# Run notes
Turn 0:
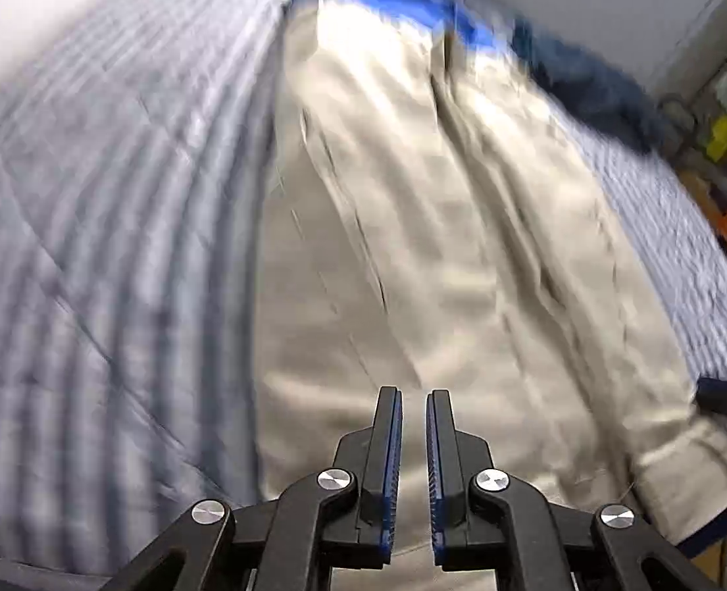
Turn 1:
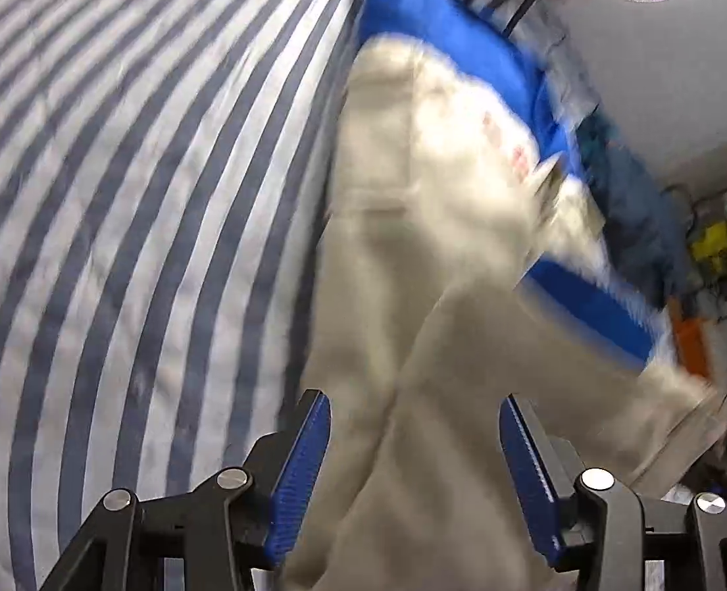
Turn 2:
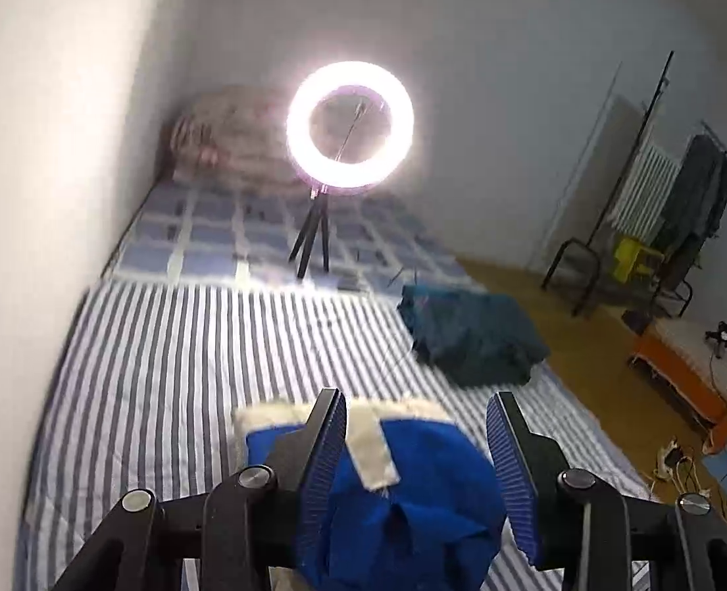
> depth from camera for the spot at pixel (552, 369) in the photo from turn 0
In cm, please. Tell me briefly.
About 20.5 cm.
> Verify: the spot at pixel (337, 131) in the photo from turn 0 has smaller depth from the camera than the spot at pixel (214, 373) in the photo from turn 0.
No
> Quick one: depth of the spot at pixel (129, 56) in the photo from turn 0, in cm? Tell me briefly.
Around 27.8 cm.
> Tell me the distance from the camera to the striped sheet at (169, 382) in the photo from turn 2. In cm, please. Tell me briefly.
Roughly 53.2 cm from the viewpoint.
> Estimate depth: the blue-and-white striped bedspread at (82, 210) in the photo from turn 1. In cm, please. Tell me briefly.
About 13.2 cm.
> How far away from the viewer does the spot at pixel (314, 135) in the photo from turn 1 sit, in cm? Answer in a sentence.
The camera is 22.0 cm from the spot at pixel (314, 135) in the photo from turn 1.
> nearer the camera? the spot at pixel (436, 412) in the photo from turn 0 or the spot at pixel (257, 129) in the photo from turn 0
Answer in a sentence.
It's the spot at pixel (436, 412) in the photo from turn 0.
